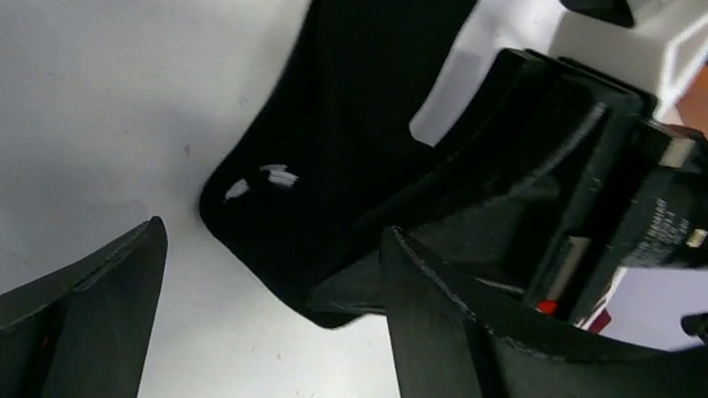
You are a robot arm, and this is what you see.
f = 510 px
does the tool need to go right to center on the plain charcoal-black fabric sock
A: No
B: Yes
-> B
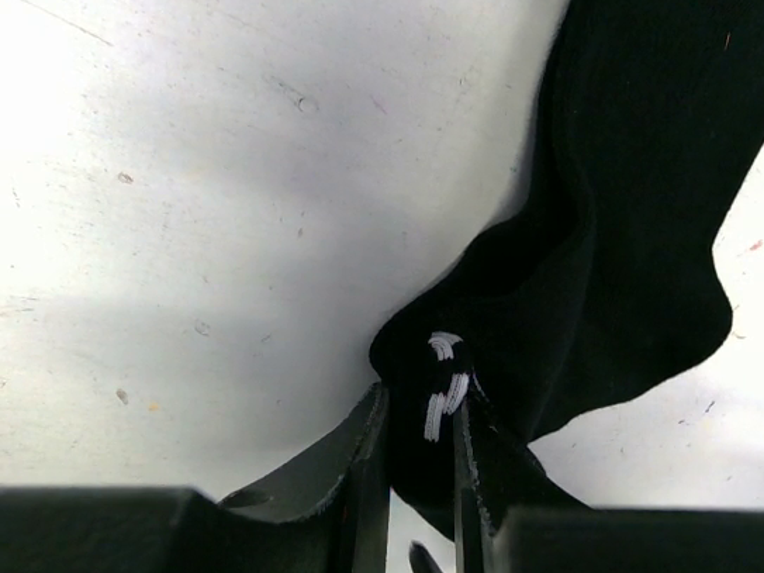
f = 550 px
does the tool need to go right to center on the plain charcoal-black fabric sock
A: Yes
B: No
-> A
